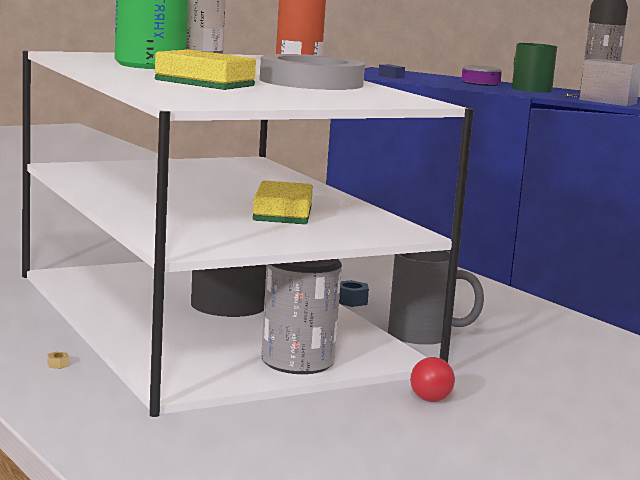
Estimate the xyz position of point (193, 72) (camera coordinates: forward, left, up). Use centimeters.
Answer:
(113.1, 12.5, 16.5)

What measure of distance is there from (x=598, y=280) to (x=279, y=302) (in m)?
1.25

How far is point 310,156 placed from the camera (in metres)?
4.98

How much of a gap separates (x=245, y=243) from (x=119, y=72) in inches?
10.04

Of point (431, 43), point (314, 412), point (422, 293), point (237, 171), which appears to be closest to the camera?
point (314, 412)

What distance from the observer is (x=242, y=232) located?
111.9 centimetres

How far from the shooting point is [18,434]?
3.187 ft

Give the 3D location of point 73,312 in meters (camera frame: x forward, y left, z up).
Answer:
(1.262, 0.271, -0.080)

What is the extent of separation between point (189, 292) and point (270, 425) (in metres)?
0.37

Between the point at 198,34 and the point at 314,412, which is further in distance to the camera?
the point at 198,34

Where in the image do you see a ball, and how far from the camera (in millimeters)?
(432, 379), 1081 millimeters

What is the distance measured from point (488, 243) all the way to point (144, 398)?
1453 mm

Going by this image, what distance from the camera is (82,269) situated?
1.42 metres

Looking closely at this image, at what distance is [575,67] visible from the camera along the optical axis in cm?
536.7

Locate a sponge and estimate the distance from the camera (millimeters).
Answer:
[283,202], 1162 millimeters

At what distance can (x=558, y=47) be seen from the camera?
5.30m

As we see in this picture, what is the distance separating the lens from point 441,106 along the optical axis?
3.641 feet

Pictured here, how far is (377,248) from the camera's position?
3.606 feet

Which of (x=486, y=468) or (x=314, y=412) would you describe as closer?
(x=486, y=468)
